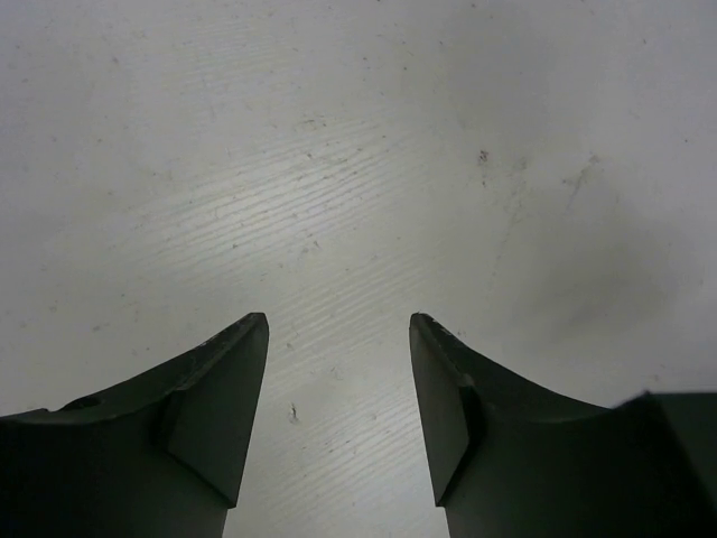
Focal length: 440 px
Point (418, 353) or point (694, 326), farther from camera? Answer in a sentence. That would be point (694, 326).
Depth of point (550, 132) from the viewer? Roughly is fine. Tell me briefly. 31 centimeters or so.
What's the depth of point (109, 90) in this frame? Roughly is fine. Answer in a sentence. That's 22 centimeters.
